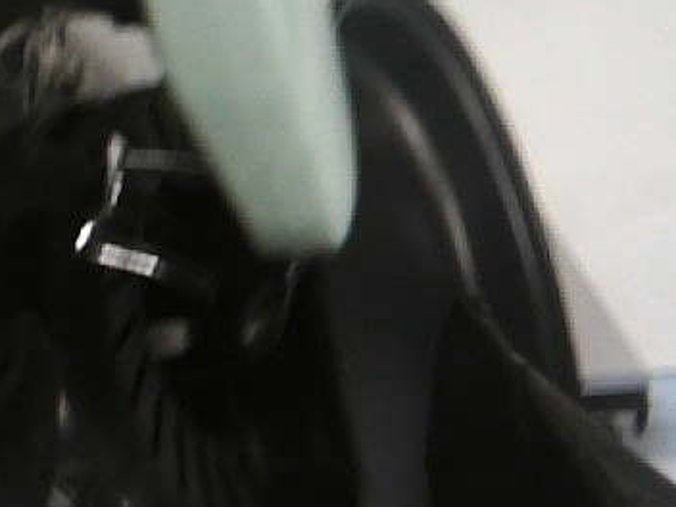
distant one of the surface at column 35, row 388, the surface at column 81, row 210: The surface at column 81, row 210.
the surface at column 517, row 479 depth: 10.1 cm.
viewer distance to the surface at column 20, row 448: 10.0 cm.
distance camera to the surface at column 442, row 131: 27.1 cm.
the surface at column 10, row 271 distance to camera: 17.9 cm.
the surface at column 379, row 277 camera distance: 24.6 cm.
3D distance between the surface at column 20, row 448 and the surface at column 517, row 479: 5.2 cm.
